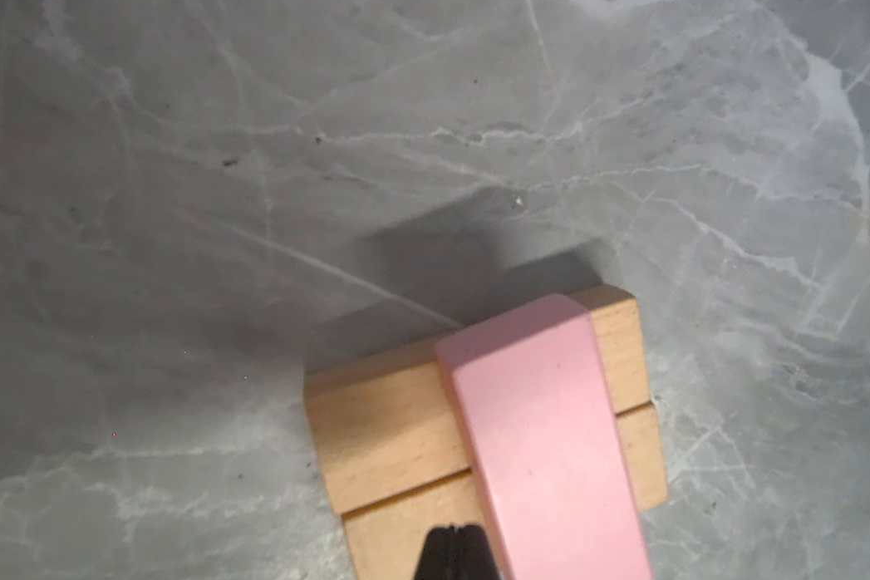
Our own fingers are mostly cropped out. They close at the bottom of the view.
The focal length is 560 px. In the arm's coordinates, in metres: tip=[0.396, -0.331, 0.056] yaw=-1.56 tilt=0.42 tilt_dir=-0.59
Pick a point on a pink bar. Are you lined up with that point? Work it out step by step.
Pink bar: pixel (523, 368)
Where the gripper would land: (421, 480)
Gap right in the picture ≈ 0.016 m
Gap up in the picture ≈ 0.027 m
Picture right, in the arm's axes = (cos(yaw), sin(yaw)) = (cos(-1.56), sin(-1.56)) = (0.011, -1.000)
Picture up, in the arm's axes = (-sin(yaw), cos(yaw)) = (1.000, 0.011)
Move = gap right × picture right + gap up × picture up = 0.016 × (0.011, -1.000) + 0.027 × (1.000, 0.011) = (0.027, -0.016) m
Target = tip + move = (0.396, -0.331) + (0.027, -0.016) = (0.423, -0.347) m
Distance to move = √(0.027² + (-0.016)²) = 0.031 m
Lined up (within 0.02 m)? 0.031 ≥ 0.02, so no
